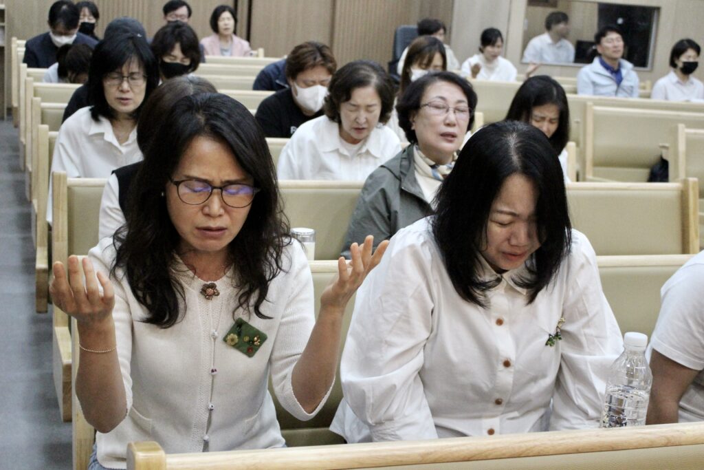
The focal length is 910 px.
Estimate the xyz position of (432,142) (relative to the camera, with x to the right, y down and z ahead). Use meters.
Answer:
(0.27, -0.31, 3.08)

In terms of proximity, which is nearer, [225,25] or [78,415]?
[78,415]

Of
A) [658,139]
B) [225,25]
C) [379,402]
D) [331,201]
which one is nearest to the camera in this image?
[379,402]

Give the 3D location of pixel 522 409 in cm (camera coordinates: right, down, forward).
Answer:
(37, 38, 199)

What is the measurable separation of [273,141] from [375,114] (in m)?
0.49

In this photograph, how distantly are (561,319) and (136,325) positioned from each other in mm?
894

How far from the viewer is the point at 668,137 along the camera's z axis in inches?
194

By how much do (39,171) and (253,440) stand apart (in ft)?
8.02

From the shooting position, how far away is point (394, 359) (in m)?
1.88

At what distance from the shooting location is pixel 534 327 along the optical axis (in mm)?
1941

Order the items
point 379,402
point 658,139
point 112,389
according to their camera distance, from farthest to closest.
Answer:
point 658,139 → point 379,402 → point 112,389

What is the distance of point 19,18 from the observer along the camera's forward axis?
992 centimetres

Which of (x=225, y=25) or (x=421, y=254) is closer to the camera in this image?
(x=421, y=254)

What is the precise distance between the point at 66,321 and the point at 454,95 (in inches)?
60.1

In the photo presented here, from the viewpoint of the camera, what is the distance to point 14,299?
170 inches

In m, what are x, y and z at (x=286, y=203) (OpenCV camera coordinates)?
(-0.23, -0.11, 3.17)

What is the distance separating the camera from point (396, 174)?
3025mm

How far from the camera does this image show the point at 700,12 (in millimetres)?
10602

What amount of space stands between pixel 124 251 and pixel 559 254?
0.88 metres

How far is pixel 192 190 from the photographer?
170 cm

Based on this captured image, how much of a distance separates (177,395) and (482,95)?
5.59 meters

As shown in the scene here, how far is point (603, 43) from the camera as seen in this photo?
859cm

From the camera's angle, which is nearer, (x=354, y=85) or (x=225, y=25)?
(x=354, y=85)
